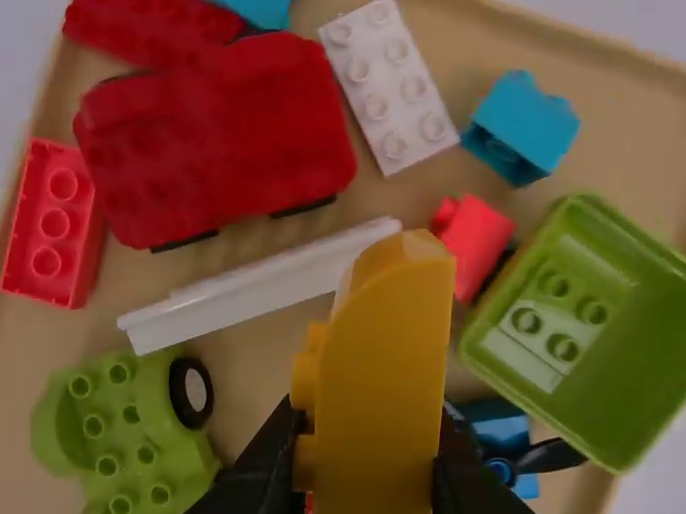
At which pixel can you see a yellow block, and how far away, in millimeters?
(388, 368), 60 millimeters

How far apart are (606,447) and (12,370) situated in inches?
9.53

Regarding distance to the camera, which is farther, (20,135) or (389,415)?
(20,135)

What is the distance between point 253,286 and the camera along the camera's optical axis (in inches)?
5.97

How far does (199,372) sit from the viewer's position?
0.581 ft

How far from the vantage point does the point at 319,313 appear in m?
0.177

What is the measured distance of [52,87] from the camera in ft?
0.596

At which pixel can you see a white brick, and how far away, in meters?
(388,86), 0.166 meters

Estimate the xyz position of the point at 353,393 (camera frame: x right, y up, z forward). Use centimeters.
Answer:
(0.2, -2.0, 6.1)

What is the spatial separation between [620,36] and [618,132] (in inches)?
1.53

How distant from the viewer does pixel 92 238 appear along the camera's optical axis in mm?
179

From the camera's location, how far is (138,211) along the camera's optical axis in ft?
0.509

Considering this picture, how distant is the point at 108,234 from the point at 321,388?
0.162 meters

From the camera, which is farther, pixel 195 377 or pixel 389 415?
pixel 195 377

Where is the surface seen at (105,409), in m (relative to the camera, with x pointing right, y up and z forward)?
(-0.093, -0.060, 0.166)

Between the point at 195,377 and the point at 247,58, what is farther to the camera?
the point at 195,377

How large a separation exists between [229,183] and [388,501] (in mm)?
118

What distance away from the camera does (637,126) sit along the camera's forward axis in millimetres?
165

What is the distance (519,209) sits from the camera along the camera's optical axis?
17.0 cm
